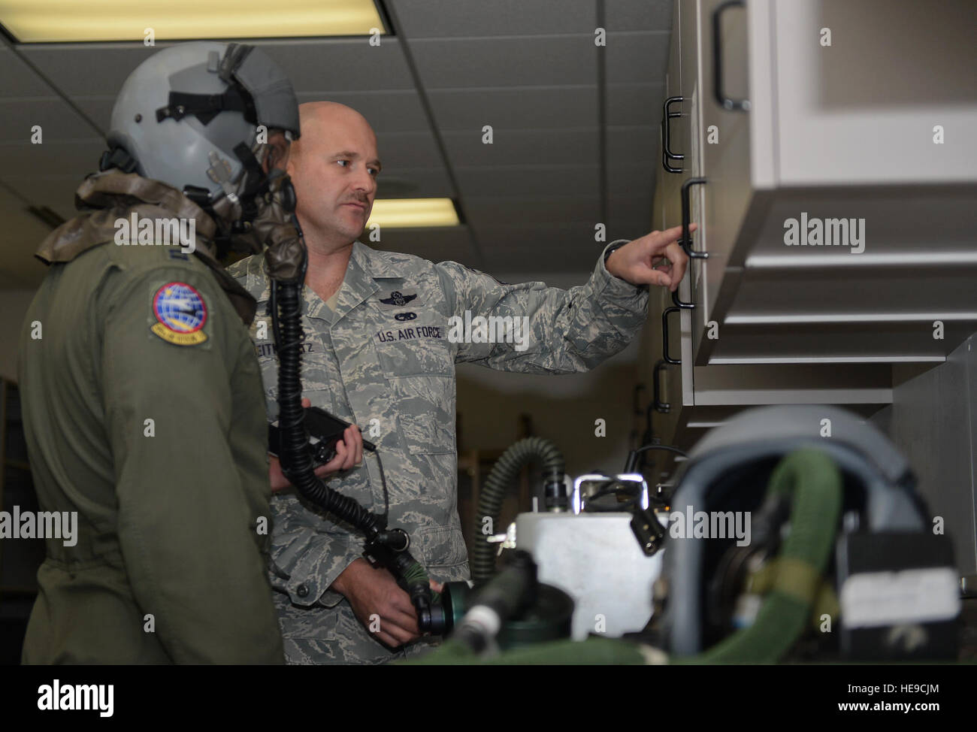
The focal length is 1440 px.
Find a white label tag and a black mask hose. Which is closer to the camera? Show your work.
White label tag: pixel (899, 597), depth ≈ 129.3 cm
Black mask hose: pixel (295, 419), depth ≈ 223.1 cm
Depths: 129.3 < 223.1
Closer to the camera: white label tag
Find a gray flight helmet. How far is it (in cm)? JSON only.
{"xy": [201, 116], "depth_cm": 193.2}
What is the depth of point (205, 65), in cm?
196.1
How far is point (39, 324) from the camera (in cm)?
191.6
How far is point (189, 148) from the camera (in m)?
1.92
